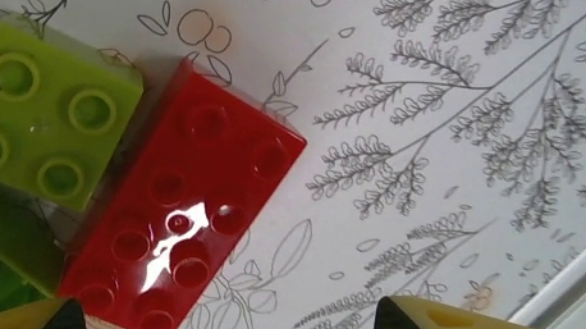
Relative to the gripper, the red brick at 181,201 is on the left.
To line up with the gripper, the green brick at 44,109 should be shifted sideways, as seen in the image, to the right.
